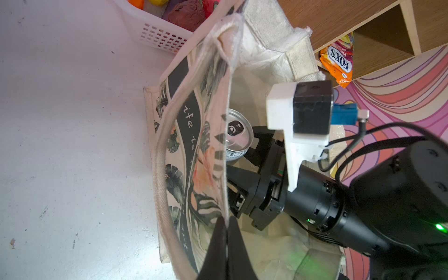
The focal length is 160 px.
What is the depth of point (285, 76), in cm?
19.4
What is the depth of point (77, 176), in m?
0.228
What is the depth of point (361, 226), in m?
0.151
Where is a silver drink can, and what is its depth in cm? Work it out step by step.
Pixel: (240, 132)
Endpoints: (238, 158), (241, 114)
Apparent size = √((241 − 238)² + (158 − 114)²) = 44 px
Physical size ≈ 4.9 cm
Depth = focal length × physical size / apparent size = 160 × 4.9 / 44 = 17.8 cm
